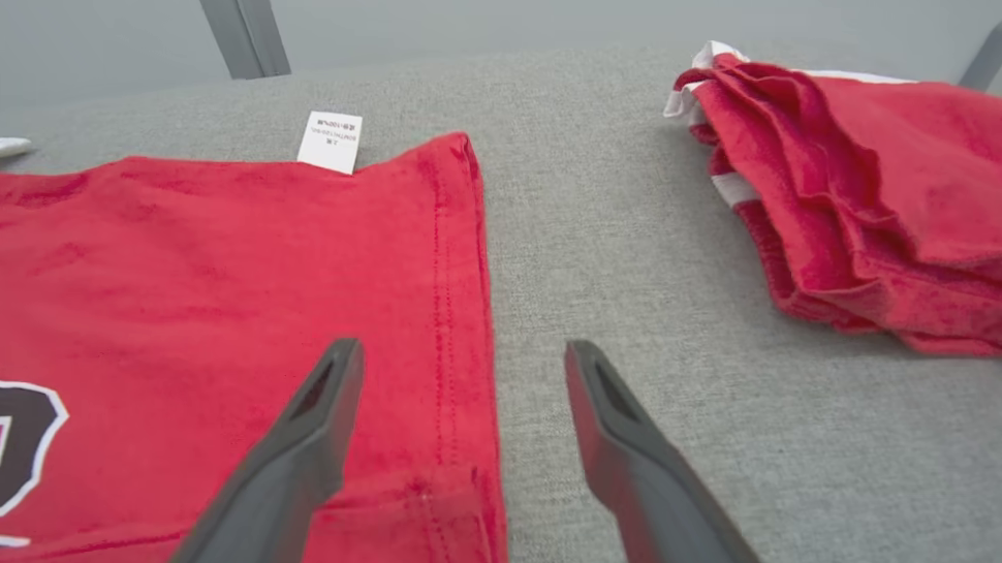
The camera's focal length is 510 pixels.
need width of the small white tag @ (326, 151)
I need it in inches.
1 inch
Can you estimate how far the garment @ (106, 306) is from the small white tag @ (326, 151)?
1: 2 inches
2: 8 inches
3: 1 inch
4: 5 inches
4
